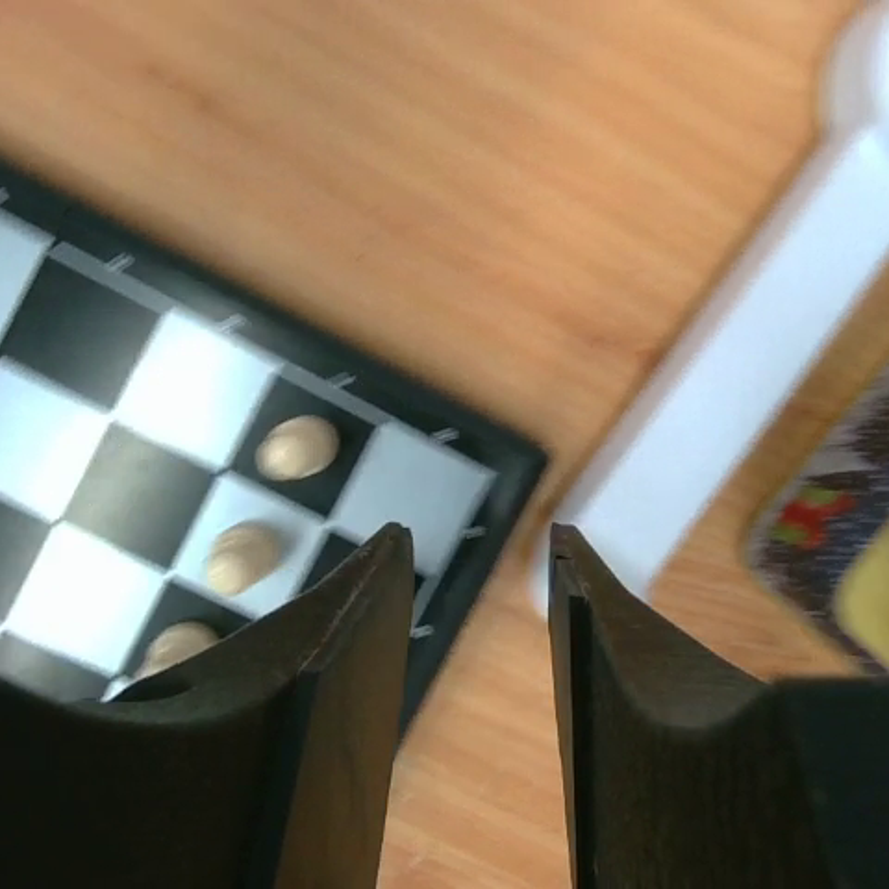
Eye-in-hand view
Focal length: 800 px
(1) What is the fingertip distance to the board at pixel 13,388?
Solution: 138 mm.
